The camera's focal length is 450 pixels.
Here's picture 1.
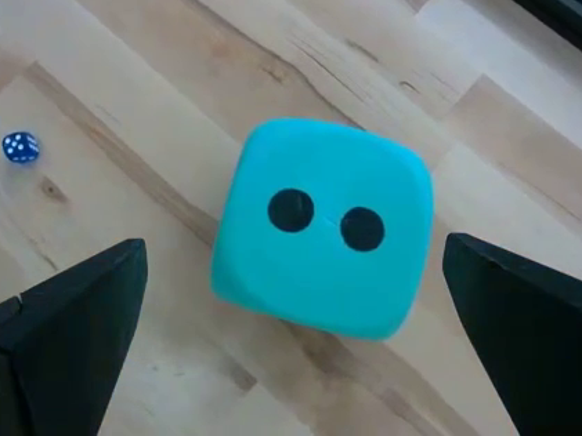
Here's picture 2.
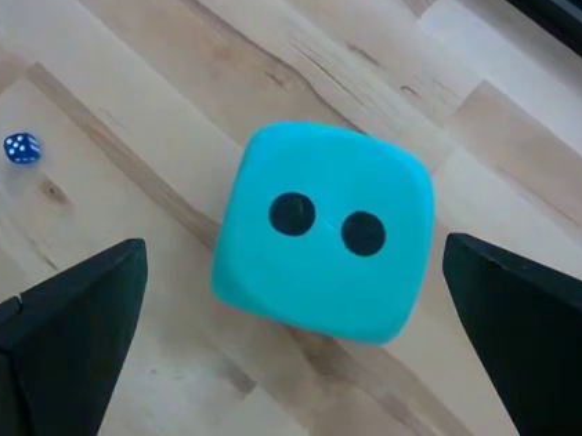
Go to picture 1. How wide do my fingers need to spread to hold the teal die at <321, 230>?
about 3.1 inches
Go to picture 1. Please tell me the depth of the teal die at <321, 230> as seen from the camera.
about 6.8 inches
